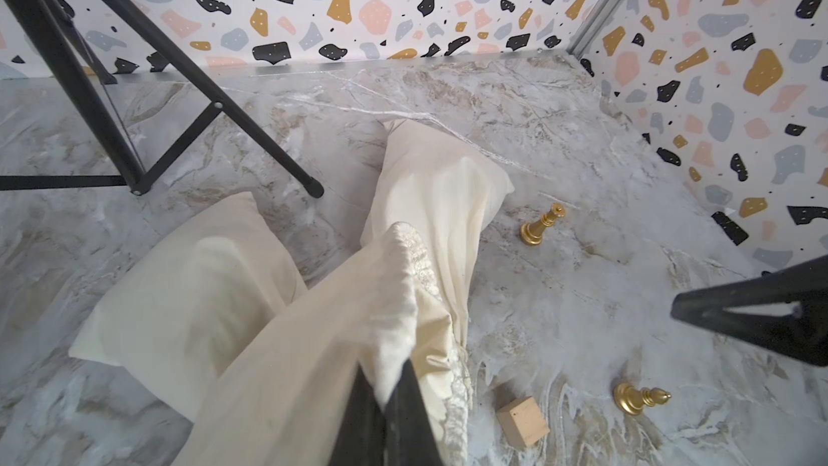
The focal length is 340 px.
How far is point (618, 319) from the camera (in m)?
0.421
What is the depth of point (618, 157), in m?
0.591
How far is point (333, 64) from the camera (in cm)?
58.4
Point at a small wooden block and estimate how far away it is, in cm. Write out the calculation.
Position in the image: (524, 426)
Edges: (504, 432), (542, 413)
Apparent span = √((542 − 504)² + (432 − 413)²) = 42 px
Physical span ≈ 3.9 cm
Depth = focal length × physical span ÷ apparent span = 340 × 3.9 ÷ 42 = 31.6 cm
